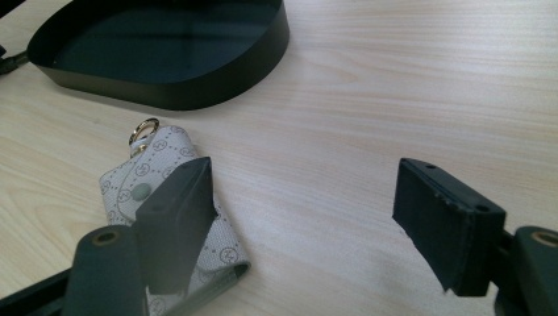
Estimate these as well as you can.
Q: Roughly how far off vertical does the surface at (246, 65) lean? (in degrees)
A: 0
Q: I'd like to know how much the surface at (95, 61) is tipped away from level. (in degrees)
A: 2
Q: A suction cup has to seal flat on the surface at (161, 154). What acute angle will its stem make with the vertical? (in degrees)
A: 9
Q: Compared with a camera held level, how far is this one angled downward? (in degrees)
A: 54
